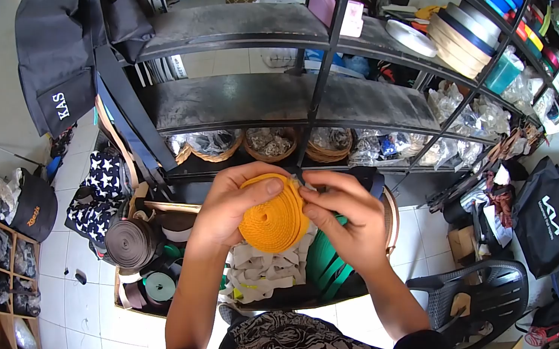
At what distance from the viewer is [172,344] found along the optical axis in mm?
247

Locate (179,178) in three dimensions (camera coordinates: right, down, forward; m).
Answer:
(-0.390, 0.010, 0.843)

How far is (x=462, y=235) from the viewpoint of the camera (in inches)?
53.61

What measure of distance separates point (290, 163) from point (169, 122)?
0.484 meters

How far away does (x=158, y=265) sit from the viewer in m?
0.559

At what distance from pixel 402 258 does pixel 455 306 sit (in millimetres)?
566

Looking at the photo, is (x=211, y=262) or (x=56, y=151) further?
(x=56, y=151)

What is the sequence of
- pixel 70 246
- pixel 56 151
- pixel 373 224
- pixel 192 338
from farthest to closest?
1. pixel 56 151
2. pixel 70 246
3. pixel 192 338
4. pixel 373 224

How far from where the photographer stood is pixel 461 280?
109.1cm

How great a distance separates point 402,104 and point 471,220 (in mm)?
1427

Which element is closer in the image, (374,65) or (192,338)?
(192,338)

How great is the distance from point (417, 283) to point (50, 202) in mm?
3112

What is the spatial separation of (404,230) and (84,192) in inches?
83.70

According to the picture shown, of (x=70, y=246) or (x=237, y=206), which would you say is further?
(x=70, y=246)

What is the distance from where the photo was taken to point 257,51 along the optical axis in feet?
8.452

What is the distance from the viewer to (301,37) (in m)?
0.428

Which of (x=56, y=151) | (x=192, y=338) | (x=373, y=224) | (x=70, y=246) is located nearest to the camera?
(x=373, y=224)

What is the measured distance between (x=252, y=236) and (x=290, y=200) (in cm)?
6.6

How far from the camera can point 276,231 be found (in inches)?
9.17

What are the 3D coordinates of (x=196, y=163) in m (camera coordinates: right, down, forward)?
(-0.317, -0.047, 0.846)

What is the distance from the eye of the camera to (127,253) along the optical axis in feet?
1.670

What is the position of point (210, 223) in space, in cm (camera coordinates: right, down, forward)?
(-7.1, 5.0, 22.8)

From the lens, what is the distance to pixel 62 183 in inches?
57.84
